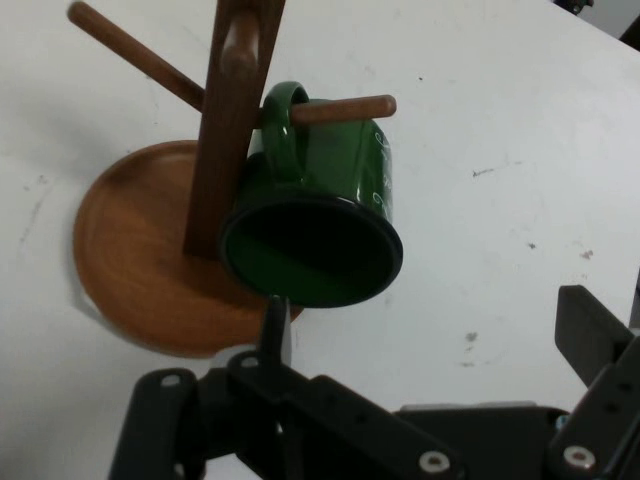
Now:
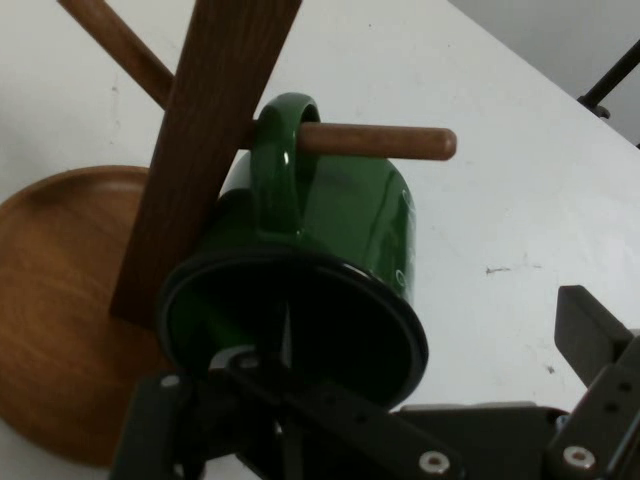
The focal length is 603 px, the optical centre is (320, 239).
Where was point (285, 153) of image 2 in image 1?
[283, 128]
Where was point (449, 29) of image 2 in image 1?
out of view
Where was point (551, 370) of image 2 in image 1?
[532, 246]
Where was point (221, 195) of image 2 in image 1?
[248, 157]
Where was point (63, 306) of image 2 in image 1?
[150, 253]
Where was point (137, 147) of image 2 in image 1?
[175, 123]
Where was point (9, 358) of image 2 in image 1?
[123, 293]
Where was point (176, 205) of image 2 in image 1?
[218, 172]
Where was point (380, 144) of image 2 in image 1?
[345, 113]
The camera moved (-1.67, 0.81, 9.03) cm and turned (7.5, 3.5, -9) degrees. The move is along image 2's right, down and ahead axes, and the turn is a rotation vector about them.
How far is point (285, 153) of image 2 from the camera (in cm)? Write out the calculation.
Match in image 1: (283, 128)
Lens distortion: small
Corrected for the turn = (283, 128) rotated by (-7.5, -3.5, 9) degrees = (258, 200)
Disparity in y = 200 - 153 = 47 px
Pixels from centre = 200 - 239 = -39 px
Depth = (focal length * move down - pixels from centre * move ahead) / disparity = (603 * 0.81 - (-39) * 9.03) / 47 = (488.43 - (-352.17)) / 47 = 840.6 / 47 = 17.9 cm
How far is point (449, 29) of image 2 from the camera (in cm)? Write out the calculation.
Match in image 1: out of view, so can't triangulate
Estimated depth ~ 56.1 cm
